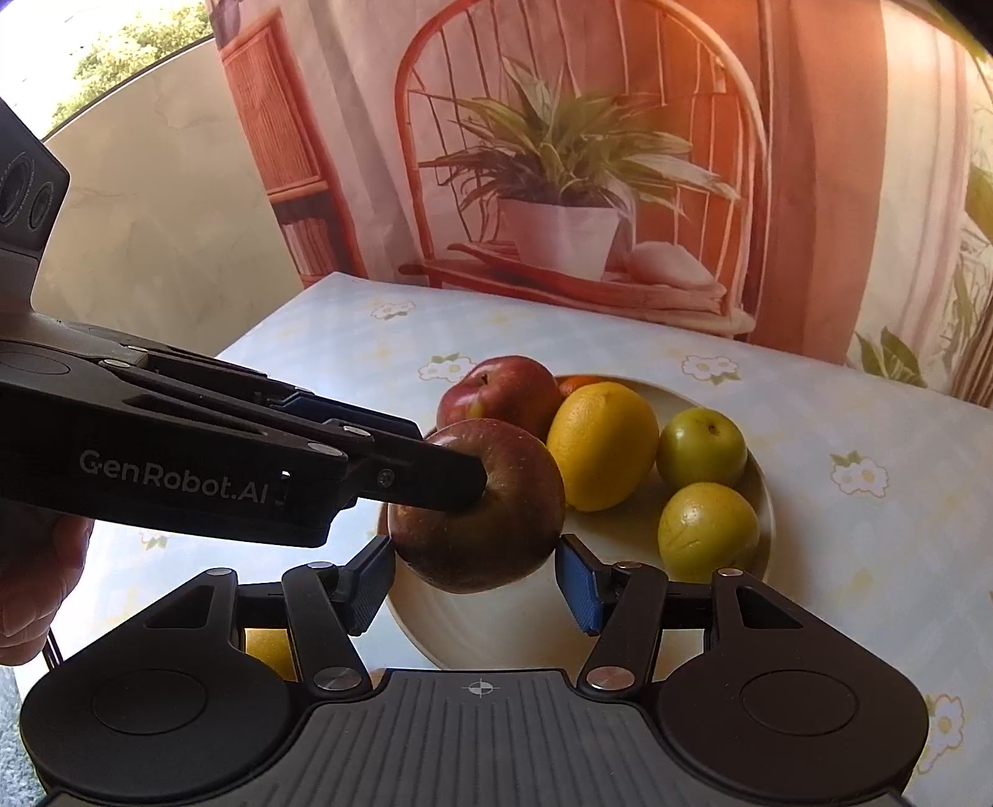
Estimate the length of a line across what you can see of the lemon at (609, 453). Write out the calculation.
Physical span ~ 5.7 cm
Edge pixels: (585, 386), (625, 499)
Apparent span = sqrt((625 - 585)**2 + (499 - 386)**2) = 120 px
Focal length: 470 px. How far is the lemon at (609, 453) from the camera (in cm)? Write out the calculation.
Distance = focal length * physical span / apparent span = 470 * 5.7 / 120 = 22.3 cm
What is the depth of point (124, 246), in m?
0.724
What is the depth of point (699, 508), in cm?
17.8
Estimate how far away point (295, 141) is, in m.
0.542
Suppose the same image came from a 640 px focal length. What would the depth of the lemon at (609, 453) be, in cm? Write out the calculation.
Distance = focal length * physical span / apparent span = 640 * 5.7 / 120 = 30.4 cm
